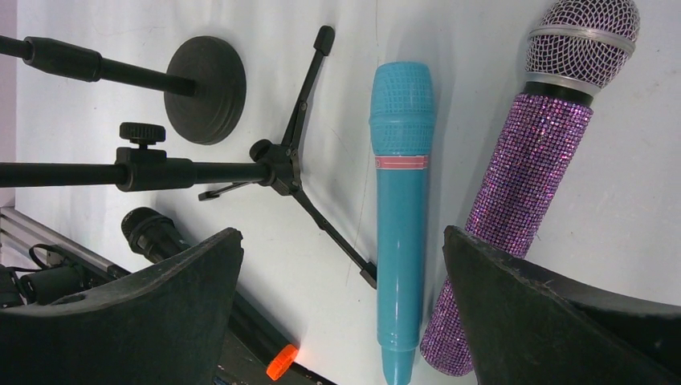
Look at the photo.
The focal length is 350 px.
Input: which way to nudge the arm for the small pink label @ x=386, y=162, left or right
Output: Should be right.
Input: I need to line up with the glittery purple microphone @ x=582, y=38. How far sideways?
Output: Estimate: 0.118 metres right.
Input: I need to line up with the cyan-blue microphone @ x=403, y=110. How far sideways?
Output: From here, 0.039 metres right.
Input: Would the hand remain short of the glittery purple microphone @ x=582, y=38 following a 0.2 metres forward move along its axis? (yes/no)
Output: no
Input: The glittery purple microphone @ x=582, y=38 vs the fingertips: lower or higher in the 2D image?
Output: The glittery purple microphone @ x=582, y=38 is higher in the 2D image.
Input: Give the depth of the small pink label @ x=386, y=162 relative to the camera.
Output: Approximately 0.232 metres.
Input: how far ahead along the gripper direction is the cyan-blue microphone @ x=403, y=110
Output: The cyan-blue microphone @ x=403, y=110 is 0.099 metres ahead.
